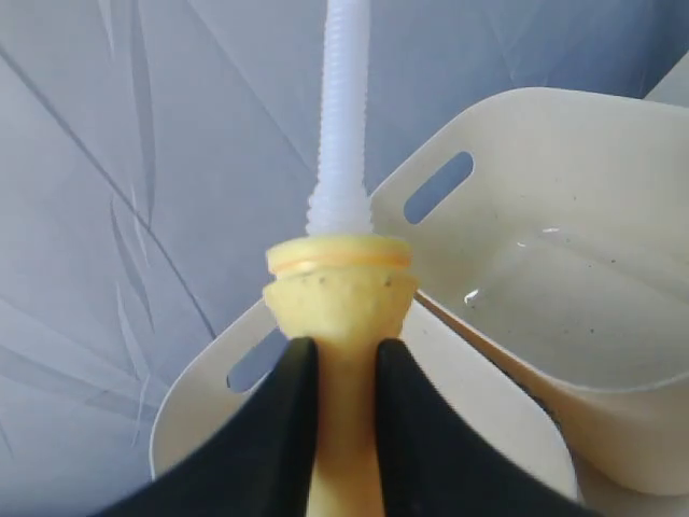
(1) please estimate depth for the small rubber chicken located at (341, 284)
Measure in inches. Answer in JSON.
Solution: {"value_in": 4.2}
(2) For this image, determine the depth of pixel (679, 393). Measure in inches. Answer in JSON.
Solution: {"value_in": 8.5}
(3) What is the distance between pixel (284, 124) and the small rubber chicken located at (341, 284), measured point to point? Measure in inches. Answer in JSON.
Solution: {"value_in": 15.6}
